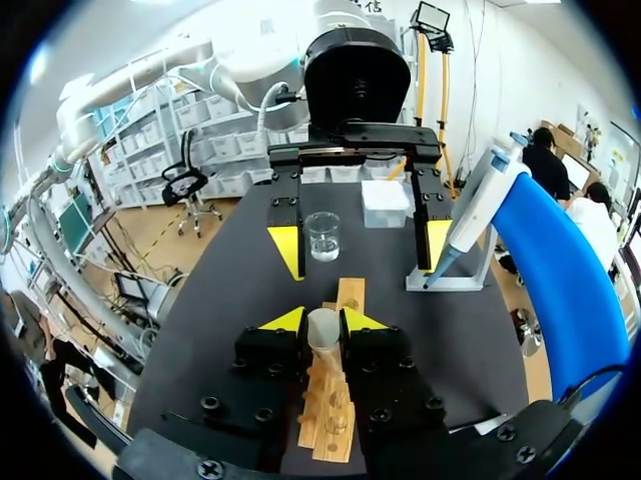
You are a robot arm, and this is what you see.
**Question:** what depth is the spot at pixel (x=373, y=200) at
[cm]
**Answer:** The range from the camera to the spot at pixel (x=373, y=200) is 47.9 cm.

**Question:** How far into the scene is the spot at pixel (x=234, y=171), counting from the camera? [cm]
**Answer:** The camera sees the spot at pixel (x=234, y=171) at a depth of 203.1 cm.

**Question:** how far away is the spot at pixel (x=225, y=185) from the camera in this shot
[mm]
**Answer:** The depth of the spot at pixel (x=225, y=185) is 2010 mm.

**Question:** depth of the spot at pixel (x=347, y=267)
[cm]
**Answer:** Measured from the camera, the spot at pixel (x=347, y=267) is 41.4 cm away.

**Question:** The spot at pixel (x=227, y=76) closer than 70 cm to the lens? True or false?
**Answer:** True

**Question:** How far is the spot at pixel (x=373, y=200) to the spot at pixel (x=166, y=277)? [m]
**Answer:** Taking depth into account, the spot at pixel (x=373, y=200) and the spot at pixel (x=166, y=277) are 1.771 m apart.

